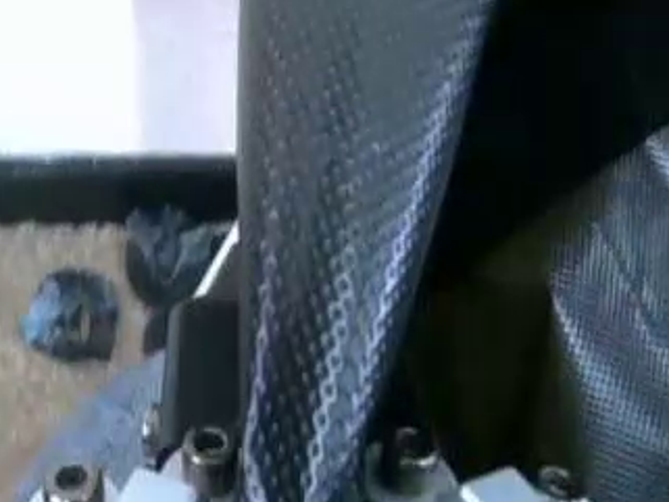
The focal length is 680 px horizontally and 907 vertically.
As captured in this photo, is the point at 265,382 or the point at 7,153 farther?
the point at 7,153

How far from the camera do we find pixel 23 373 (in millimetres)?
408

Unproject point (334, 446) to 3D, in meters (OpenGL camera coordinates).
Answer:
(0.000, -0.019, -0.088)

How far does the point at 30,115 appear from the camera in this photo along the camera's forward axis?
393mm

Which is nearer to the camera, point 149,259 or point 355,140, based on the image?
point 355,140

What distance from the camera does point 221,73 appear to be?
41.1 cm

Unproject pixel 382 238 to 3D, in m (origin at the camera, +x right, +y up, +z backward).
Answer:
(0.006, 0.001, -0.089)

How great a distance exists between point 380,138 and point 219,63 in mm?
334

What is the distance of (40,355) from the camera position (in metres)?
0.417

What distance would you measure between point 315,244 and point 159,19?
0.315 m

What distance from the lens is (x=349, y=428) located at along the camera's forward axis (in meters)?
0.088

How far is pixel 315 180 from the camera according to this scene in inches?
3.51

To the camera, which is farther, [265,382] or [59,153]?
[59,153]

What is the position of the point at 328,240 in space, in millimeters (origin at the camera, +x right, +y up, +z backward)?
(-1, 1, -89)

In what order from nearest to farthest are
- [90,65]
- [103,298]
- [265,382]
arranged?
[265,382] → [90,65] → [103,298]

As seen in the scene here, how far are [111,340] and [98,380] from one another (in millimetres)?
23

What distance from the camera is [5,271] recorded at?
0.433 metres

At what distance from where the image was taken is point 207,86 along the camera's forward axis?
41.5cm

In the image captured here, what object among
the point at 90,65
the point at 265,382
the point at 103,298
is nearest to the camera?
the point at 265,382

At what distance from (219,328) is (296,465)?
46mm

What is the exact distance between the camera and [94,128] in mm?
414

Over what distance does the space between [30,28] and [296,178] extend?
1.040ft

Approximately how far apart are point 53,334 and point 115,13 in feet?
0.553
